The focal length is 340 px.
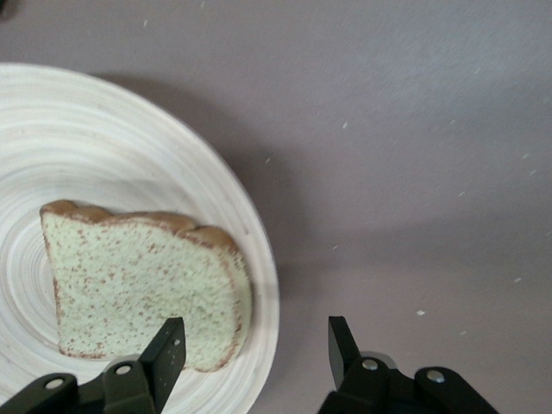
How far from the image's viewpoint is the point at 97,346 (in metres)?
0.24

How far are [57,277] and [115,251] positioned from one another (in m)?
0.05

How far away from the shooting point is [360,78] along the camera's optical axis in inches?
8.66

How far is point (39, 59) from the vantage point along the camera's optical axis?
0.23 meters

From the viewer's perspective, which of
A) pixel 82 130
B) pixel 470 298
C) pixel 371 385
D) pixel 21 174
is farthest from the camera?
pixel 470 298

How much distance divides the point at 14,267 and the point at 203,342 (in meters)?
0.16

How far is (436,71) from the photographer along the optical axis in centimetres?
21.6

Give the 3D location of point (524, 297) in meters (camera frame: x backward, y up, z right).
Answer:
(-0.250, -0.068, 0.187)

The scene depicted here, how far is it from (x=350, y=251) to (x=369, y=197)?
4.2cm

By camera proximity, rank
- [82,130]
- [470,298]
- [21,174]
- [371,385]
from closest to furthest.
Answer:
1. [371,385]
2. [82,130]
3. [21,174]
4. [470,298]

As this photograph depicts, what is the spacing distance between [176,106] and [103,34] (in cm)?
6.8

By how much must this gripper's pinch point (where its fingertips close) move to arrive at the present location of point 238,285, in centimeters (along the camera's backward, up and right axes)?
(-4.7, 1.1, -1.4)

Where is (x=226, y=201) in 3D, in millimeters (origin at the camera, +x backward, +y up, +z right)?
(-204, 4, -32)

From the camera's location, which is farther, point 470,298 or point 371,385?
point 470,298

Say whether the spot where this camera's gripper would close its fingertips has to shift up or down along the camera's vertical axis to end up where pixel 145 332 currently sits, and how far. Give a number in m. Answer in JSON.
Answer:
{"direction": "down", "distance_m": 0.030}

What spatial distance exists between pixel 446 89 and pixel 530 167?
8.1cm

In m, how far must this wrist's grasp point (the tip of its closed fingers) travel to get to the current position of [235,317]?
0.06

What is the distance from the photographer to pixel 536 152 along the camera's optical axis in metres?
0.23

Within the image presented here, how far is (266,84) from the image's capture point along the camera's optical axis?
0.23m

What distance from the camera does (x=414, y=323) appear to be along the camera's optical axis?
0.853 feet

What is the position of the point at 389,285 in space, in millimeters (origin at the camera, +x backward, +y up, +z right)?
(-253, -58, 85)

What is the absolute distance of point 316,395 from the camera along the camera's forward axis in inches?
11.14

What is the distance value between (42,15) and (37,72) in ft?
0.21

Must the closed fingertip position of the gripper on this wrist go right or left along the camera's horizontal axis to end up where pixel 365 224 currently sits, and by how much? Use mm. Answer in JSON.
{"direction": "right", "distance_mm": 74}

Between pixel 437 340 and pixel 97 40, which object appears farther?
pixel 437 340

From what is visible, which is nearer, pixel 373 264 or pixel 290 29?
pixel 290 29

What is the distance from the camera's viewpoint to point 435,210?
23.8 cm
